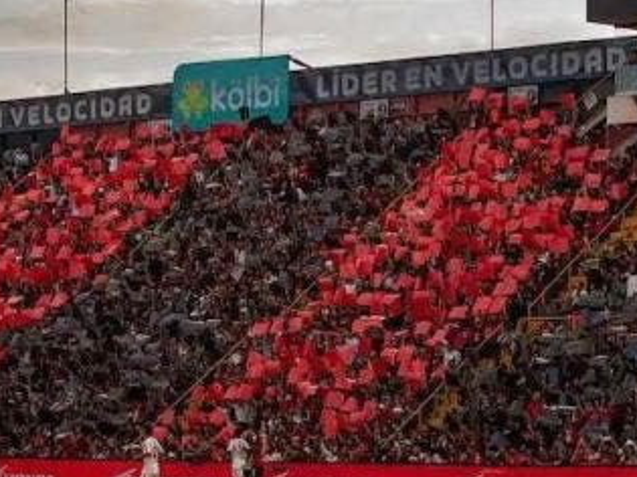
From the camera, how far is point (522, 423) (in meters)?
73.8

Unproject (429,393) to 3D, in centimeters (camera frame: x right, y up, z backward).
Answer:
(328, -455, -7817)

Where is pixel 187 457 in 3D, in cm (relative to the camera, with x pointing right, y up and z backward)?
(-389, -650, -7887)

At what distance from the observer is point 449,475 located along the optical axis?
69445mm

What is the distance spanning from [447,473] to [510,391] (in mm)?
6703

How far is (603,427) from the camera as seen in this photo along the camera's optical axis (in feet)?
234

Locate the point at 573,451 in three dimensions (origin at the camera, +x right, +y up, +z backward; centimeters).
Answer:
(674, -564, -7017)

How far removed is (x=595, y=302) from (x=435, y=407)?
5.62 metres

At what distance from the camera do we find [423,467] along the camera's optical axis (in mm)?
70208

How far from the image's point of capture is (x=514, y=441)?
73.6m

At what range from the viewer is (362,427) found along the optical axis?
77798mm

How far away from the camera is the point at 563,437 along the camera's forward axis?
235 feet

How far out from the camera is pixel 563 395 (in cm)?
7440

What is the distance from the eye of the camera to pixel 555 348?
76312 mm
